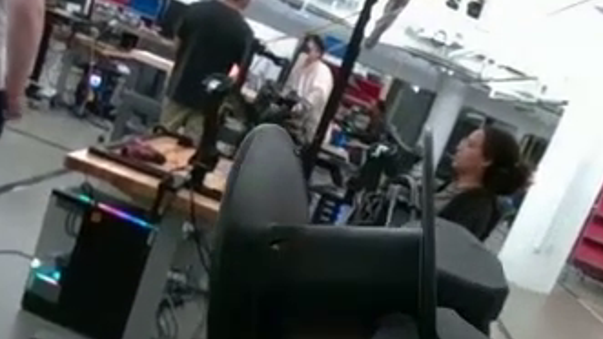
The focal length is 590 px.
| distance camera to point 481,283 | 0.3 metres |
| closest between point 383,312 and point 392,37 | point 383,312 |
| estimated 3D distance, point 481,283 to point 153,338 | 2.5 metres |
| point 563,175 depth | 5.0 metres |
| point 505,51 or point 153,338 nearer camera | point 153,338 |
| spatial distance point 392,37 to point 501,22 | 1.0 metres |
| Euclidean point 563,175–point 383,312 | 5.4 metres |
| point 501,22 camera depth | 5.3 metres |
